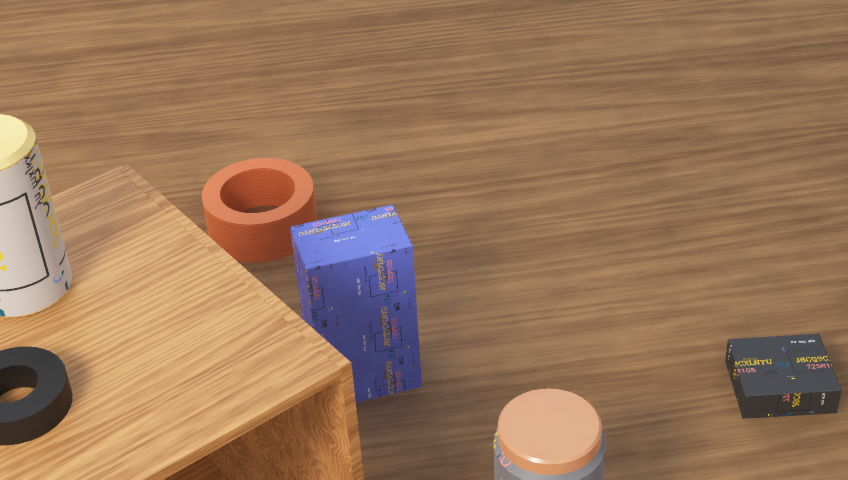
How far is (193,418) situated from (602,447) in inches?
12.32

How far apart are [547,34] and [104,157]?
555 millimetres

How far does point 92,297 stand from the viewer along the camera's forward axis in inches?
36.61

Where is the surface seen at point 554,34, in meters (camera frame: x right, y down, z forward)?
(0.160, -0.252, 1.710)

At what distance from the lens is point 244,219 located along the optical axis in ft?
4.48

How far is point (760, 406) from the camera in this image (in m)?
1.18

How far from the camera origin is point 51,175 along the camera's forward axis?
1.52m

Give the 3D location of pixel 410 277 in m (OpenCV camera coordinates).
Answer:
(-0.011, 0.031, 1.160)

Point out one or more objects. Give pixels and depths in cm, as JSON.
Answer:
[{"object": "box", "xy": [782, 376], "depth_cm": 119.1}]

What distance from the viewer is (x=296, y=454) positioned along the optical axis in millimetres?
997

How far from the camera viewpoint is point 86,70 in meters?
1.69

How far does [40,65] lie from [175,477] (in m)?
0.73

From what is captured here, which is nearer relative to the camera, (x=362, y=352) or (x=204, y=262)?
(x=204, y=262)

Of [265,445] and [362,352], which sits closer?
[265,445]

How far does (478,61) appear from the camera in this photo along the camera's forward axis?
1.67 m

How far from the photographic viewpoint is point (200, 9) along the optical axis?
1.80m

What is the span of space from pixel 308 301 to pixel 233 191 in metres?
0.32
